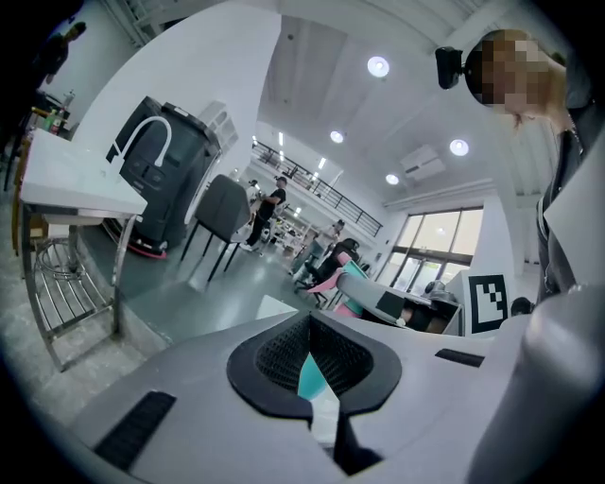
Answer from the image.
- point 297,219 depth estimate: 6.0 m.
- point 393,259 camera range: 5.1 m.
- point 425,212 range from camera: 4.7 m.
- depth to point 335,195: 6.0 m.
- closer one (point 348,170, point 412,279): Point 412,279.
